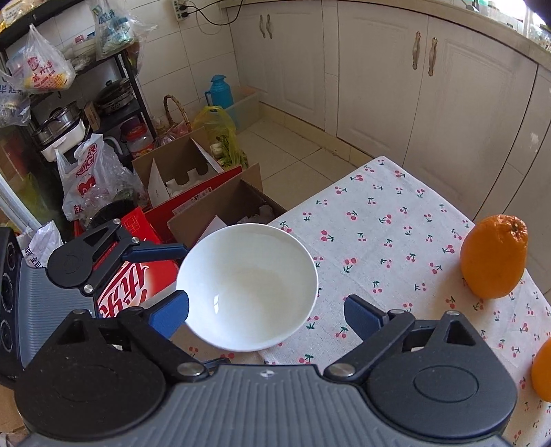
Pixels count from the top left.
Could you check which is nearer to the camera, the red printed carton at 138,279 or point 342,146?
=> the red printed carton at 138,279
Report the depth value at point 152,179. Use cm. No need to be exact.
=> 84 cm
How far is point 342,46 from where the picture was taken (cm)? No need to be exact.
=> 79 cm
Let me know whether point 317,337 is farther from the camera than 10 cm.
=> yep
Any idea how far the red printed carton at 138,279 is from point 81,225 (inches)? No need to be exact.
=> 31 in
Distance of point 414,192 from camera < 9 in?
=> nope
